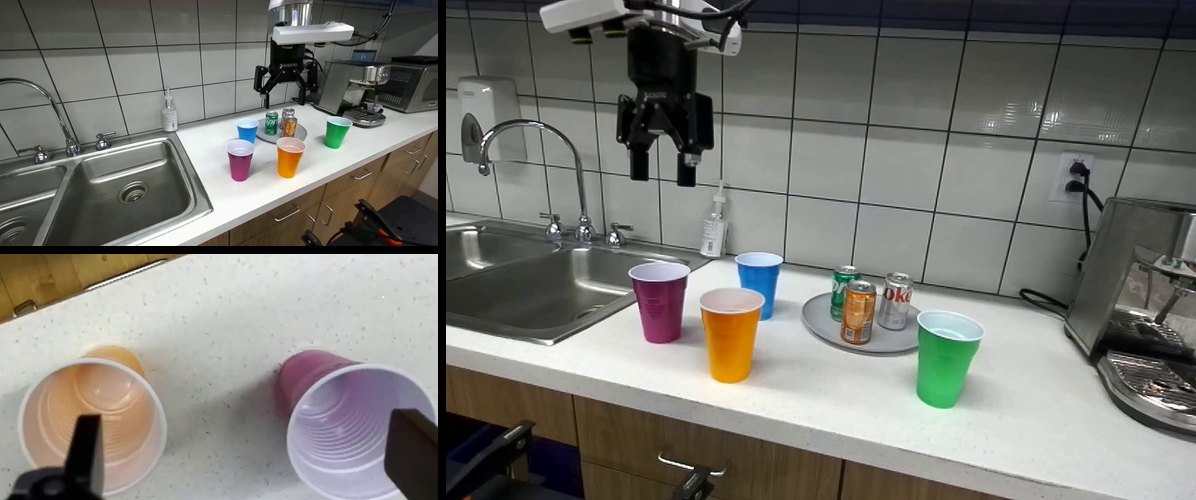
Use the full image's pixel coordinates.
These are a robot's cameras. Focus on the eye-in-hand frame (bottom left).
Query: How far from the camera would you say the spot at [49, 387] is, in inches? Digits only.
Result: 15.0
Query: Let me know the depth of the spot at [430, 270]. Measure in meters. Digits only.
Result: 0.444
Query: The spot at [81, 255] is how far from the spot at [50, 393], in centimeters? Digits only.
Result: 103.3
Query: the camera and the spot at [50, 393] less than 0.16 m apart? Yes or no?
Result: No
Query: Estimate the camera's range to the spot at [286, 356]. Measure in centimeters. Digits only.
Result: 44.8
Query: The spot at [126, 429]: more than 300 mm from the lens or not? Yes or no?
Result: Yes
